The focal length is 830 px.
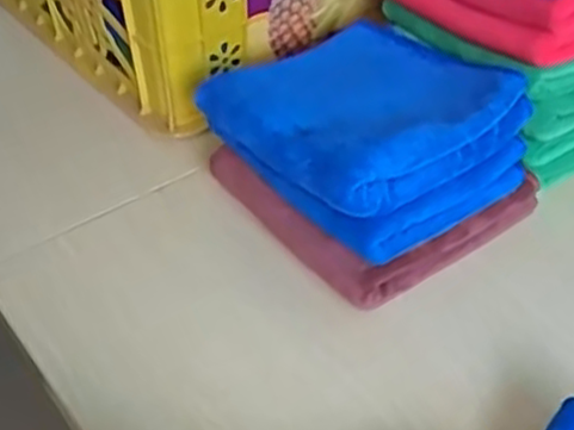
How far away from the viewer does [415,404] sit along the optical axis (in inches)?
18.75

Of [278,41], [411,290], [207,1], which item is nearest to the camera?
[411,290]

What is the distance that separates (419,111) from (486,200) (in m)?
0.07

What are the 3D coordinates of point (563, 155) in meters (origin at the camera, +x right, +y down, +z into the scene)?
(0.203, -0.044, 0.602)

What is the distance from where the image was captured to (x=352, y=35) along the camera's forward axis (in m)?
0.63

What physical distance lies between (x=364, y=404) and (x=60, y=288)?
0.23 metres

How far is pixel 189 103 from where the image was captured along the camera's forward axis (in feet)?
2.17

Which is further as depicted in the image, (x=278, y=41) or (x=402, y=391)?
(x=278, y=41)

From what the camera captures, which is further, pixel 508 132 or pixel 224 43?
pixel 224 43

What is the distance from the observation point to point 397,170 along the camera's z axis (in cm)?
49.2

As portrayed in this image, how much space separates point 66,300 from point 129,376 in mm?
79

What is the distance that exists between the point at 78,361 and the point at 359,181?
0.709ft

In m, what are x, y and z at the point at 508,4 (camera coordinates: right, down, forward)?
(0.149, -0.142, 0.549)

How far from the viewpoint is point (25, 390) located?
1.95 metres

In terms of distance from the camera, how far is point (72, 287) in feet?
1.92

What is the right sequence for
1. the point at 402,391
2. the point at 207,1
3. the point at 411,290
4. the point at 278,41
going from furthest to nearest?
the point at 278,41
the point at 207,1
the point at 411,290
the point at 402,391

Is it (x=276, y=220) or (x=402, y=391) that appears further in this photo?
(x=276, y=220)

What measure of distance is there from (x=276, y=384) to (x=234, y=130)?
167 millimetres

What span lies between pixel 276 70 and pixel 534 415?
0.974ft

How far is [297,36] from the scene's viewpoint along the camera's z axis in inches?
27.66

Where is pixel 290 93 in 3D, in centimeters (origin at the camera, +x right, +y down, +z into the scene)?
(0.2, -8.3, 56.2)

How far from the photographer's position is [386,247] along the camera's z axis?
50.2cm

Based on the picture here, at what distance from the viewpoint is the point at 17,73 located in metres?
0.75
